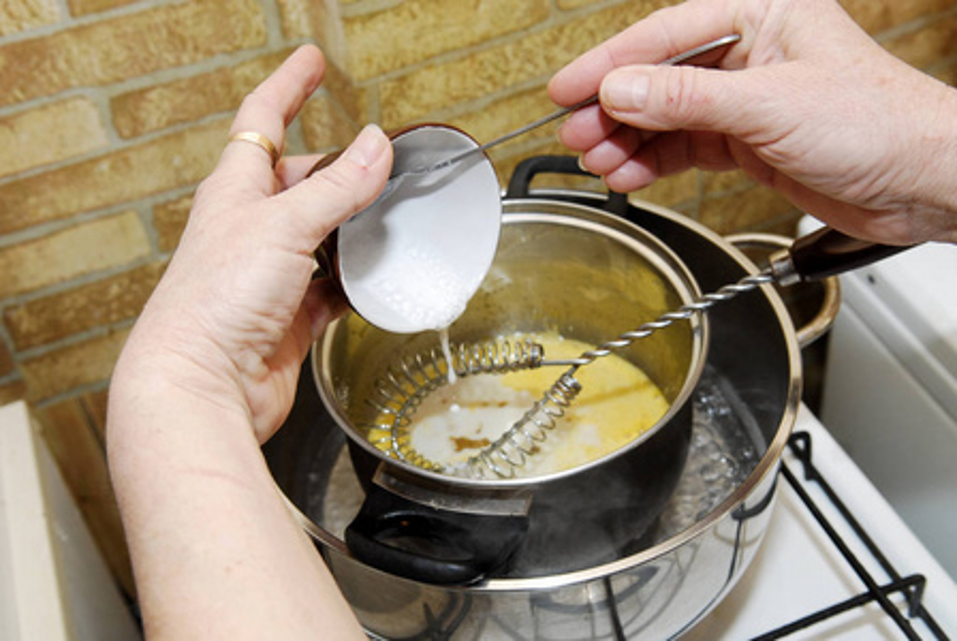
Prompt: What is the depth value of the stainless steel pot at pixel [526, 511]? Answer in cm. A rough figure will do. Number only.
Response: 57

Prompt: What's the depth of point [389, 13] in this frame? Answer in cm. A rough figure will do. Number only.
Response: 72

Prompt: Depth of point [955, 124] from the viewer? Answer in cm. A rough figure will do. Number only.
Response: 59

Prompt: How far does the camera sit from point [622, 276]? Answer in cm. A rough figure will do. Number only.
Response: 70

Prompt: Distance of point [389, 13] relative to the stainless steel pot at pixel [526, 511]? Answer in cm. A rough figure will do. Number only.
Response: 29

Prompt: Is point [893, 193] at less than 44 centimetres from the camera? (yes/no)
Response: No.

